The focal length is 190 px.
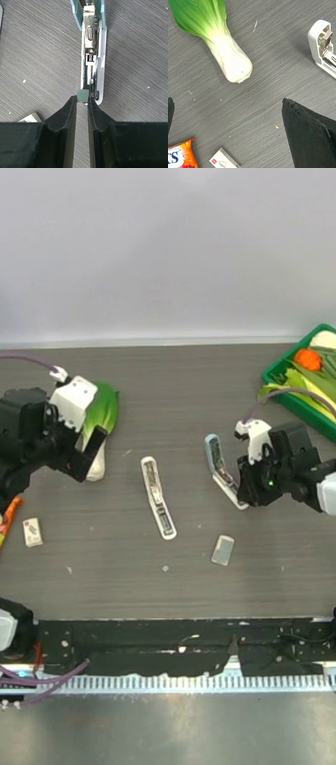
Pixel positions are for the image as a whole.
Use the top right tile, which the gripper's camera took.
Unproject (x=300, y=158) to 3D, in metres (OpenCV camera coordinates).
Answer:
(0.029, 0.045, 0.118)

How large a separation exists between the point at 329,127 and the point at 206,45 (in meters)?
0.325

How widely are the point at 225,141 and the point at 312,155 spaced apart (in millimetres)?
287

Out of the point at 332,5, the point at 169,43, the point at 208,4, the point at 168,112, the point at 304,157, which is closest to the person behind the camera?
the point at 304,157

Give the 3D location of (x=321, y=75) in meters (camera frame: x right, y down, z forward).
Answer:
(0.124, -0.016, 0.352)

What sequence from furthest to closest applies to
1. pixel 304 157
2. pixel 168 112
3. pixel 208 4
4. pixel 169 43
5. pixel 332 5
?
pixel 169 43
pixel 332 5
pixel 208 4
pixel 168 112
pixel 304 157

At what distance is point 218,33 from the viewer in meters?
0.318

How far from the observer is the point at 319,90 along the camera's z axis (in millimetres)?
352

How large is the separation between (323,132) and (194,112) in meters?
0.323

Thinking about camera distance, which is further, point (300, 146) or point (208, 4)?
point (208, 4)

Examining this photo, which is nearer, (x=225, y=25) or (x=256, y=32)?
(x=225, y=25)

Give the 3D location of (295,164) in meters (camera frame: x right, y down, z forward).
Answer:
(0.028, 0.052, 0.126)

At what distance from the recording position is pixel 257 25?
0.365m

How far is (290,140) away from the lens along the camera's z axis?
0.134 metres

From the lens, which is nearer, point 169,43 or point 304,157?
point 304,157

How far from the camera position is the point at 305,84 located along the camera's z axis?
13.95 inches

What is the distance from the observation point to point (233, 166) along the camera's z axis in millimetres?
346

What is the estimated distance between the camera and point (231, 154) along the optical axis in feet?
1.193

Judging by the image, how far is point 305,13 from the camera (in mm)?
358

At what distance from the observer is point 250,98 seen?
0.363 metres

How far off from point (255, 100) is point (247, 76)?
60 mm

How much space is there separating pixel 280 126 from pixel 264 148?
52 mm
